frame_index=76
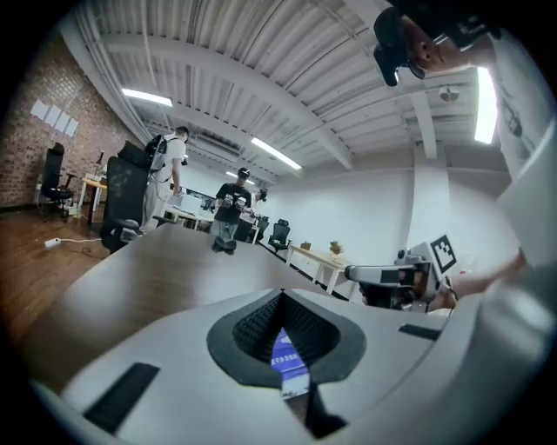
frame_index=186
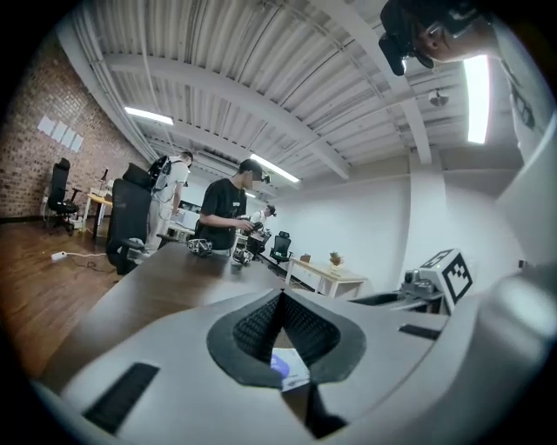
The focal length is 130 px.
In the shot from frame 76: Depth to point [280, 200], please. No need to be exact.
15ft

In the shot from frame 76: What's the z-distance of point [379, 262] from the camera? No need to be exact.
6ft

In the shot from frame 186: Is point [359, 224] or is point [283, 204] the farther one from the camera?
point [283, 204]

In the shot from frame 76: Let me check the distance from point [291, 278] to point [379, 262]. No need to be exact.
7ft

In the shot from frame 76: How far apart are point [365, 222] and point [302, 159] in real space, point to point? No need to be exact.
8ft

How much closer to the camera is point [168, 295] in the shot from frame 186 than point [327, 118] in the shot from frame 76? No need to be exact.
5ft

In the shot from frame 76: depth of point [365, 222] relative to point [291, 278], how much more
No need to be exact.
5ft

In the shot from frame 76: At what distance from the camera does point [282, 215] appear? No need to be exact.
14ft

